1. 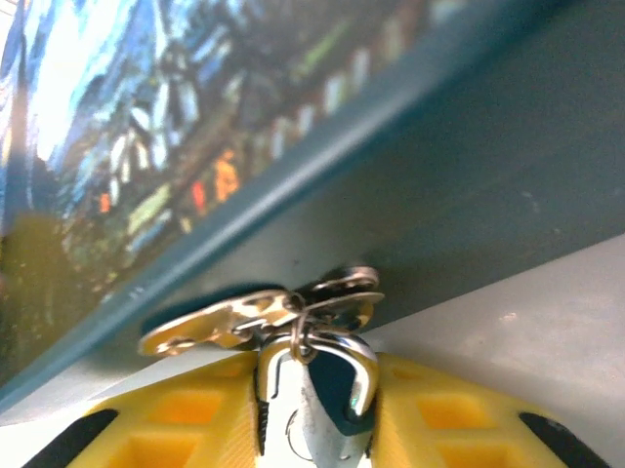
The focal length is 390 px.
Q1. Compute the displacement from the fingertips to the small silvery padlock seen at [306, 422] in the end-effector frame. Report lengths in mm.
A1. Left: 2 millimetres; down: 9 millimetres; back: 7 millimetres

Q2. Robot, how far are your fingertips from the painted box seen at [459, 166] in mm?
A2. 67 millimetres

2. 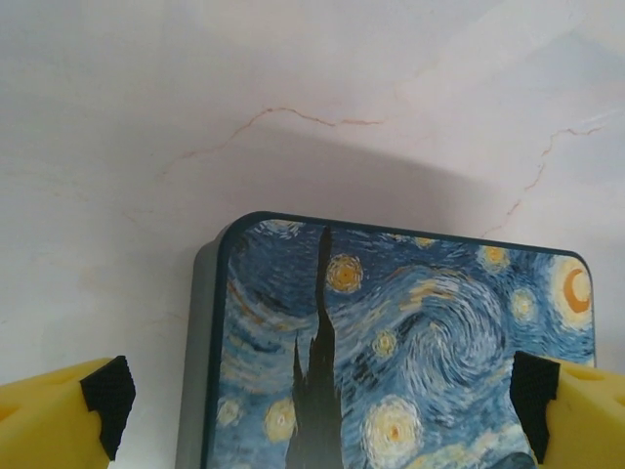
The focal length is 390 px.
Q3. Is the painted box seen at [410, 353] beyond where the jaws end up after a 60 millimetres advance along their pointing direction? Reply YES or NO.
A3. NO

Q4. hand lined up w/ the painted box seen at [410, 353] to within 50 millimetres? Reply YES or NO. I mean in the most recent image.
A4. YES

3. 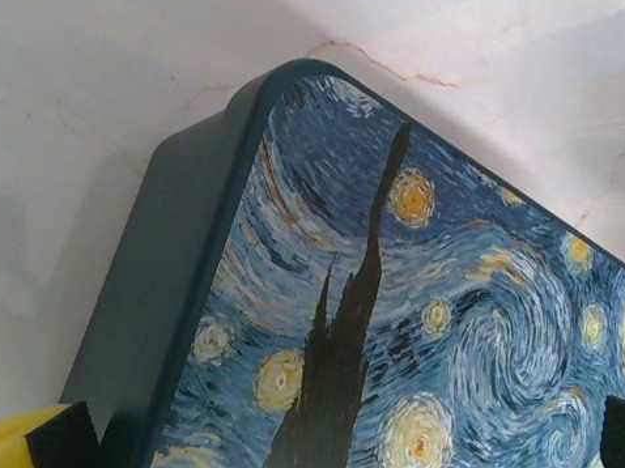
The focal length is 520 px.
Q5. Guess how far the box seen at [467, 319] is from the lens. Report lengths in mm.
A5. 123 millimetres

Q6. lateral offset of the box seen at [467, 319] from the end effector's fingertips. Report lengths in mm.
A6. Right: 29 millimetres

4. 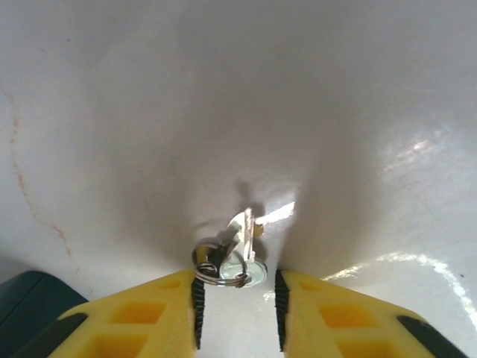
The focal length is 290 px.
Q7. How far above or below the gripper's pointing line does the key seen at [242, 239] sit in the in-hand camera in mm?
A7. Up: 19 millimetres

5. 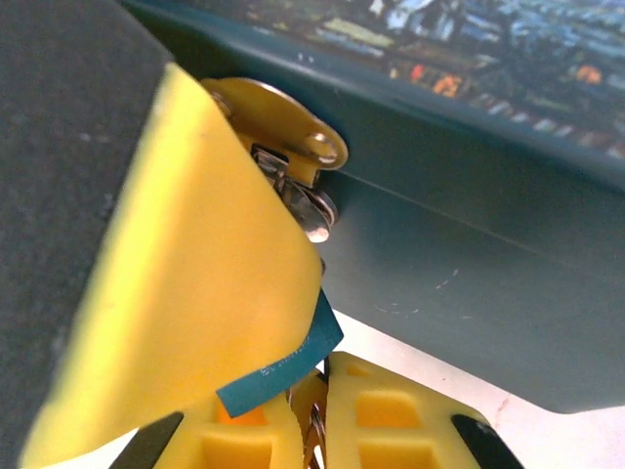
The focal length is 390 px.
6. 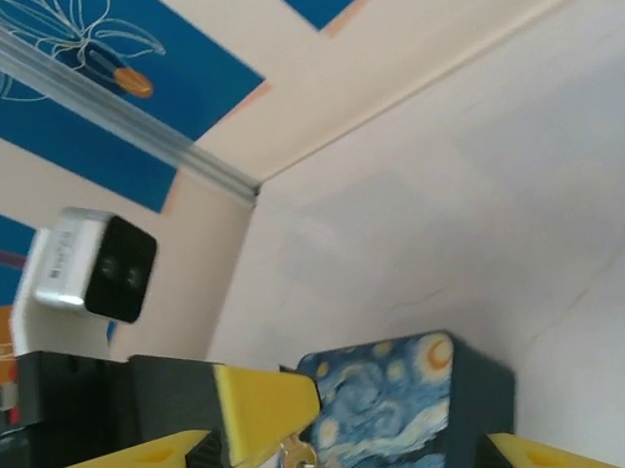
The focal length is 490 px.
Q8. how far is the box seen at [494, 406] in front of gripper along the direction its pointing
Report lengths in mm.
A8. 183 millimetres

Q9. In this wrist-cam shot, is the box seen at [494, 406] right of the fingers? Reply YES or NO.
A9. YES

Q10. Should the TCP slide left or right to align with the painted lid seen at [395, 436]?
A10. Right

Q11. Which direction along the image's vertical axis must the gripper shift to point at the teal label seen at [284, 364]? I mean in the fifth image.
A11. Up

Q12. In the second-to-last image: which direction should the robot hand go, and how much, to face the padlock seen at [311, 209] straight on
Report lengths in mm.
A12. Left: 1 millimetre; up: 44 millimetres

